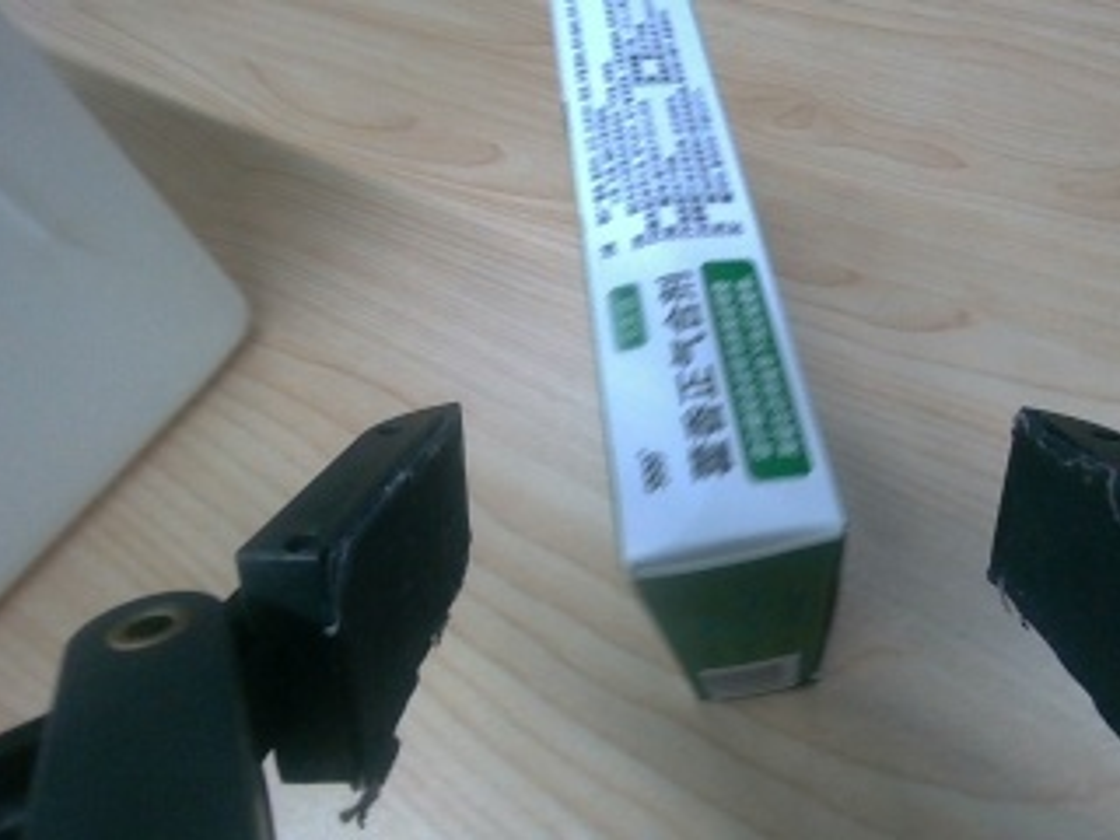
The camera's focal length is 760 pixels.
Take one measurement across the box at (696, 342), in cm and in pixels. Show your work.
Real span ≈ 2.6 cm
Edge pixels: (599, 355), (787, 331)
Apparent span = √((787 − 599)² + (355 − 331)²) = 190 px
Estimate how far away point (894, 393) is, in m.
0.199
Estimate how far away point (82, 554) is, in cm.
20.0
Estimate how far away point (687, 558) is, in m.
0.090
